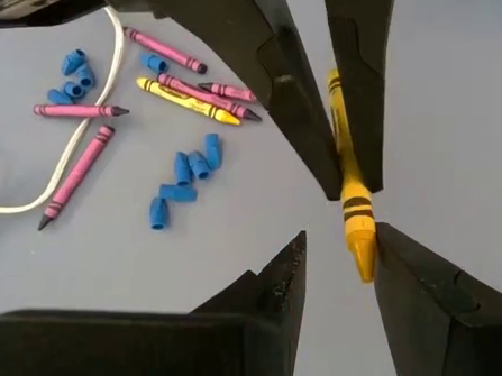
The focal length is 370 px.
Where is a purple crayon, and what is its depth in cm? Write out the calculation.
Location: (103, 135)
Edge pixels: (39, 230), (109, 126)
Size in the image = √((109 - 39)² + (230 - 126)²) = 125 px
True size ≈ 9.1 cm
Distance from the camera = focal length · true size / size in the image = 370 · 9.1 / 125 = 26.9 cm
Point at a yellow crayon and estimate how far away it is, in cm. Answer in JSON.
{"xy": [148, 84], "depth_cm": 28.0}
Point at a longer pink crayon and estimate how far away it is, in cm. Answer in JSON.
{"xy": [238, 110], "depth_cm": 26.5}
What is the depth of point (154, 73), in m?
0.291
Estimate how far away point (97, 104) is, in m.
0.285
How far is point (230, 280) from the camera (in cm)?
24.2
